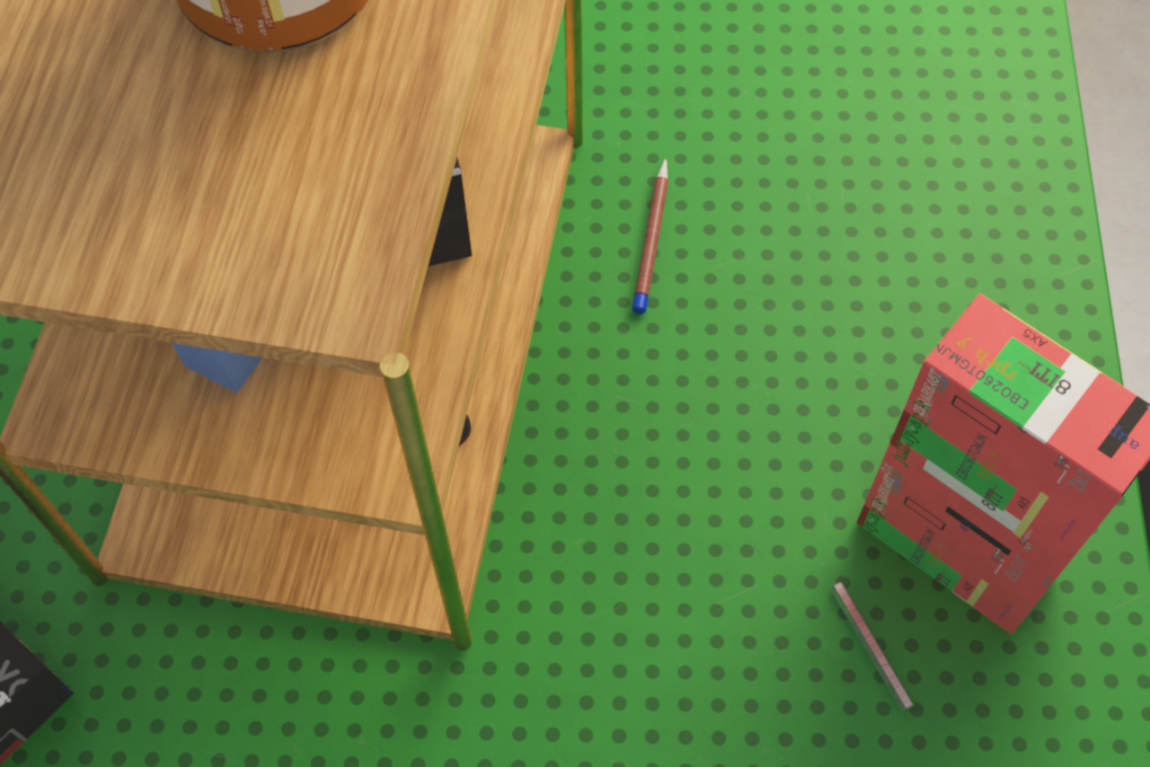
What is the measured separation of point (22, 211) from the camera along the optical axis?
516mm

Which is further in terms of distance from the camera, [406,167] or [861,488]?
[861,488]

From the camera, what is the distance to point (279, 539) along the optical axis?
76.5 cm

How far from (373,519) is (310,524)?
0.16 meters

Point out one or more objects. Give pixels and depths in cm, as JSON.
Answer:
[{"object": "box", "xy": [1004, 462], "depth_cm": 63.4}]

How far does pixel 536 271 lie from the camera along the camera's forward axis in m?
0.83

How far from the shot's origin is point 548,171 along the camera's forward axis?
860 millimetres

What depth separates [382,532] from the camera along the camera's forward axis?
76.6cm

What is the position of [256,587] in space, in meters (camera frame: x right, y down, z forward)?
(-0.155, 0.099, 0.754)

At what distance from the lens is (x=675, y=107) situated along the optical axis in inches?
35.12

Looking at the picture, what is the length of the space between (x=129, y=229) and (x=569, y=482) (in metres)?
0.33

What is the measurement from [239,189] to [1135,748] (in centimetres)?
48.8

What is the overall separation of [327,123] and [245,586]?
0.988 feet

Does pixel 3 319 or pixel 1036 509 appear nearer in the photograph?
pixel 1036 509

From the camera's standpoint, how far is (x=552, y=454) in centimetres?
79.5

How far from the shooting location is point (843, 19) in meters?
0.92

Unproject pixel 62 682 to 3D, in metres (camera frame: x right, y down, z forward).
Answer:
(-0.240, 0.140, 0.726)

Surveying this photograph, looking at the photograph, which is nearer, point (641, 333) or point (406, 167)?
point (406, 167)
